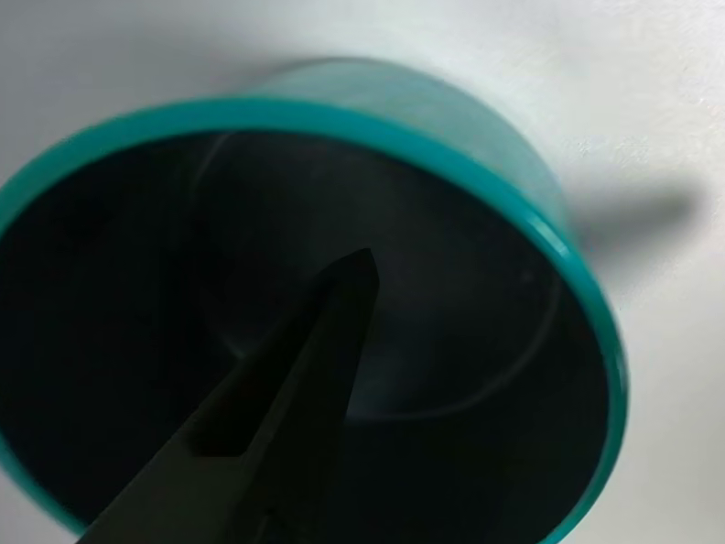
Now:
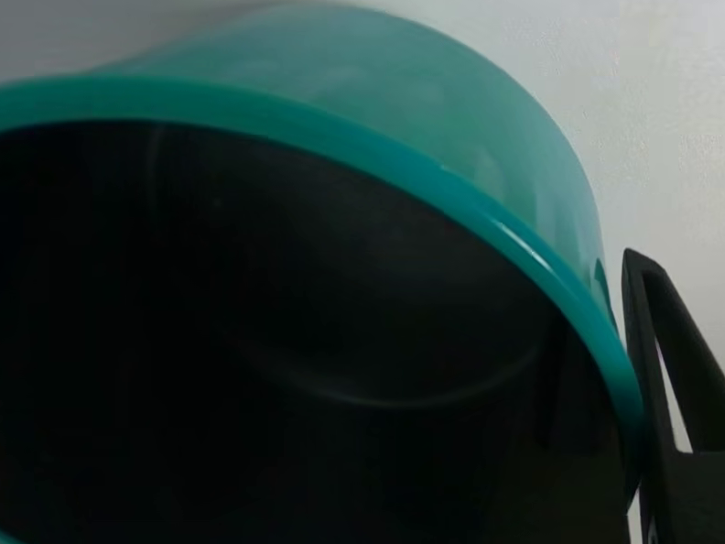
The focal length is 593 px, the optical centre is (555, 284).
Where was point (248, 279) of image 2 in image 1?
[319, 223]
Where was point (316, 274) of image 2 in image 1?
[384, 223]
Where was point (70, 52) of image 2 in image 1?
out of view
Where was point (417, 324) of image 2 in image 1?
[476, 279]
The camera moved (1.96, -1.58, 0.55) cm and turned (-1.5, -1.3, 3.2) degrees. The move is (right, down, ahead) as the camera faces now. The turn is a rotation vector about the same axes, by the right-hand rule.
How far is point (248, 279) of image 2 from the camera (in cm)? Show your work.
Match in image 1: (319, 223)
Lens distortion: small
With the camera's turn undone = (319, 223) rotated by (1.5, 1.3, -3.2) degrees = (330, 221)
Shift in x = 330 - 248 = 82 px
Pixels from centre = 330 - 555 = -225 px
Depth = (focal length × move right - pixels from centre × move ahead) / shift = (593 × 1.96 - (-225) × 0.55) / 82 = (1162.28 - (-123.75)) / 82 = 1286.03 / 82 = 15.7 cm
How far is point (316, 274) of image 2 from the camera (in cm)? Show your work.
Match in image 1: (384, 223)
Lens distortion: small
With the camera's turn undone = (384, 223) rotated by (1.5, 1.3, -3.2) degrees = (394, 217)
Shift in x = 394 - 316 = 78 px
Pixels from centre = 394 - 555 = -161 px
Depth = (focal length × move right - pixels from centre × move ahead) / shift = (593 × 1.96 - (-161) × 0.55) / 78 = (1162.28 - (-88.55)) / 78 = 1250.83 / 78 = 16.0 cm
